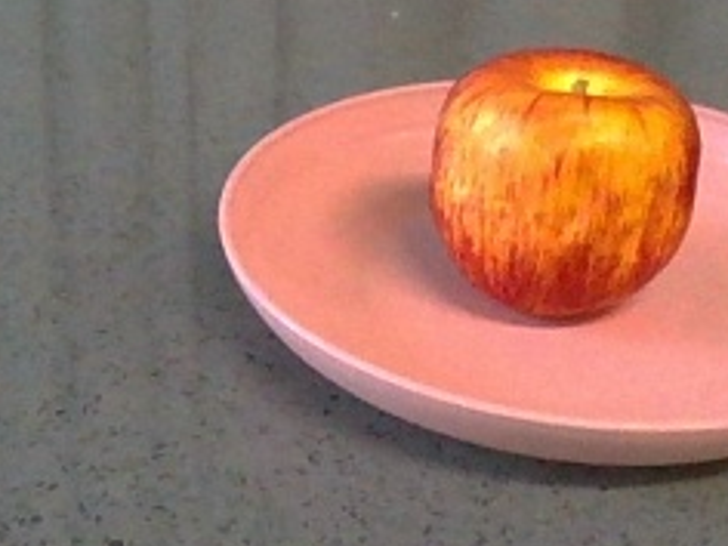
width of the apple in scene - 2.7 in
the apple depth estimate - 11.9 in
